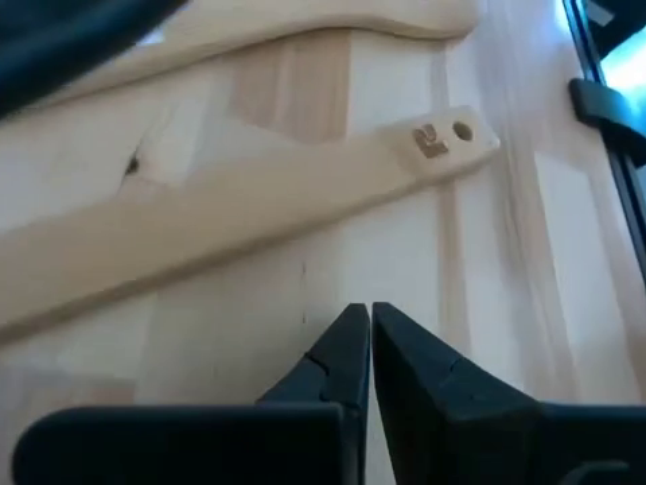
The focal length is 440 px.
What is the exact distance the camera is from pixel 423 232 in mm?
135

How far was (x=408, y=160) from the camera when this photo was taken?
13.9 centimetres

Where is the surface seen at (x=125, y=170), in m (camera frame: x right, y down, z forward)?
(-0.046, -0.017, 0.102)

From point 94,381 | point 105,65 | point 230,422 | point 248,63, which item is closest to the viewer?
point 230,422

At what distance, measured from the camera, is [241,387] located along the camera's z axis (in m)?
0.094

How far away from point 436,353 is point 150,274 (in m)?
0.061

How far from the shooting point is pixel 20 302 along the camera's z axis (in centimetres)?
8.2

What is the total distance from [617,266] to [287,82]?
148mm

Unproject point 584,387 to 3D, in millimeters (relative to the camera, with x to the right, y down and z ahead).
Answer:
(85, 47, 138)

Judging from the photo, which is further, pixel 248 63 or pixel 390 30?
pixel 390 30

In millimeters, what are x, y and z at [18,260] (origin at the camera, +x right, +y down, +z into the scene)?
(-59, 4, 85)

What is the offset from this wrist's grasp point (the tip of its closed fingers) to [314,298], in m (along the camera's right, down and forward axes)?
(-0.015, -0.006, 0.001)

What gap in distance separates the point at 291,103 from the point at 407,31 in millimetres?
70

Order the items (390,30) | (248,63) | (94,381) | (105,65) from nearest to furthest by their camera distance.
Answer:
(94,381)
(105,65)
(248,63)
(390,30)

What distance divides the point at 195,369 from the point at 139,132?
58mm

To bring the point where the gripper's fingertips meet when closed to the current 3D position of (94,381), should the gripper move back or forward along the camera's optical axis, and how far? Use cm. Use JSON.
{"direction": "back", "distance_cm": 2.6}

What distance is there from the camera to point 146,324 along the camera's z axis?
9.1 centimetres

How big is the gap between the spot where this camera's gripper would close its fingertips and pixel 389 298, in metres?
0.013

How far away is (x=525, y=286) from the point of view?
0.475 ft

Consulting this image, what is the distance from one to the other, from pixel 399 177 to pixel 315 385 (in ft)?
0.281

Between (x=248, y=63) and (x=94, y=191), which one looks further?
(x=248, y=63)

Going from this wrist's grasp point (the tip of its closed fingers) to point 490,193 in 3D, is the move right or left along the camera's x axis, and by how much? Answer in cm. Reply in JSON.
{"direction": "right", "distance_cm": 4.8}

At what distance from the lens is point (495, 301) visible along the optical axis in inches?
5.37

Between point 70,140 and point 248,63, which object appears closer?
point 70,140

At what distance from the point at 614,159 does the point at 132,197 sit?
0.709 ft

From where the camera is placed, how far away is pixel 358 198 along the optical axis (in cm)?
12.6

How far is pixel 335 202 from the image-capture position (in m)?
0.122
